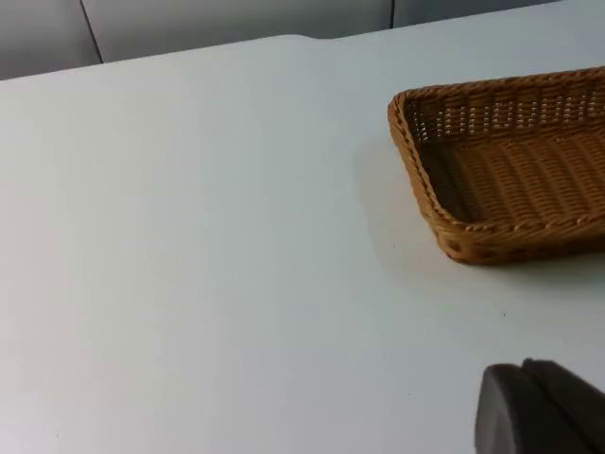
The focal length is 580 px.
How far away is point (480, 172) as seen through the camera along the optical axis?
563mm

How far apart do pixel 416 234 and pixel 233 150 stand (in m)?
0.22

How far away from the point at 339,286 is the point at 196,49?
0.43 meters

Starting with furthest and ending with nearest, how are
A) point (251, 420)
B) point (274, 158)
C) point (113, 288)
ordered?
point (274, 158)
point (113, 288)
point (251, 420)

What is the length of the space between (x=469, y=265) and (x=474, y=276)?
1.2 centimetres

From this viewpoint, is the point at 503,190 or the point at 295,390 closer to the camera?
the point at 295,390

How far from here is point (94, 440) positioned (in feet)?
1.33

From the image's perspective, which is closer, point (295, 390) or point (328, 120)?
point (295, 390)

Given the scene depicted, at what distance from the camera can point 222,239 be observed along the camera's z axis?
1.737 feet

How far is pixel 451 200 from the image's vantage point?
53.9 cm

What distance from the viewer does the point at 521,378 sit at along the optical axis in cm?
10.8

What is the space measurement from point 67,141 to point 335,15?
40.0 cm

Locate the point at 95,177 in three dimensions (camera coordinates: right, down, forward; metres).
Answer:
(-0.216, -0.062, 0.600)

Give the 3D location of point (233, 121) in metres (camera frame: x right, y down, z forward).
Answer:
(-0.081, -0.130, 0.652)

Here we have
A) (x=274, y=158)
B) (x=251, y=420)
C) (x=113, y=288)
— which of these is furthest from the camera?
(x=274, y=158)

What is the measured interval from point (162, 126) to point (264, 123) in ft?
0.38

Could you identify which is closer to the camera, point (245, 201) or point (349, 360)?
point (349, 360)

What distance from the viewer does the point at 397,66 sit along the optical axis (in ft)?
2.31

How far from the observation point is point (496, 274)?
485 millimetres

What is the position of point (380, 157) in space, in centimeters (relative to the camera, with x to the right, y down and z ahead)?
(7.6, -8.2, 59.4)

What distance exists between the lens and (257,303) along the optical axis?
47.9cm

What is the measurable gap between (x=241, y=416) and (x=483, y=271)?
23.0 centimetres

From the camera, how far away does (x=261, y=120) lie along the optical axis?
0.65 meters
